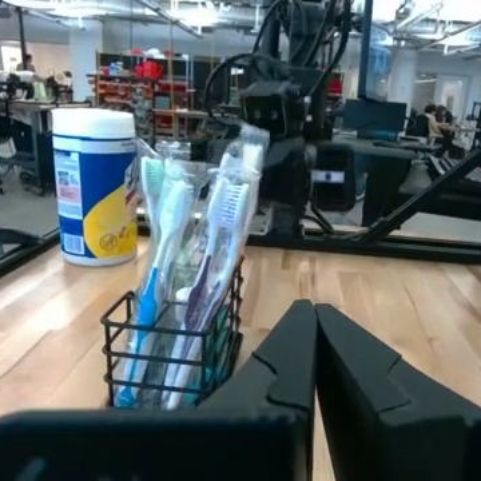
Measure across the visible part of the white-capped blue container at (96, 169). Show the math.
Real span: about 23.5 cm
Edges: (92, 108), (101, 265)
Span in pixels = sqrt((101 - 92)^2 + (265 - 108)^2) = 157 px
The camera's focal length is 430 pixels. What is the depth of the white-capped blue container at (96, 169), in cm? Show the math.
Depth = focal length * real span / span in pixels = 430 * 23.5 / 157 = 64.4 cm
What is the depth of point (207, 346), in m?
0.323
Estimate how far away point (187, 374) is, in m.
0.318
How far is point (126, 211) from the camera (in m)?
0.678
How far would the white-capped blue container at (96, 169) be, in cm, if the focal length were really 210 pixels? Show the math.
Depth = focal length * real span / span in pixels = 210 * 23.5 / 157 = 31.4 cm
